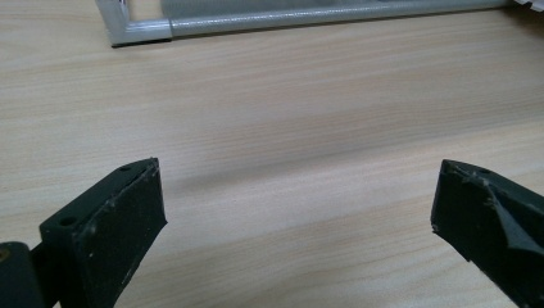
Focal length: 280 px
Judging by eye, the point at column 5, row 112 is 0.141 meters from the camera.
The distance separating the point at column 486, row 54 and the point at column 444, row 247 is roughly 0.159 meters.
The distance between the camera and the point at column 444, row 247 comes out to 0.131 meters.
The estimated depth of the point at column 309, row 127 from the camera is 0.156 meters.
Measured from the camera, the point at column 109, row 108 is 0.148 meters away.
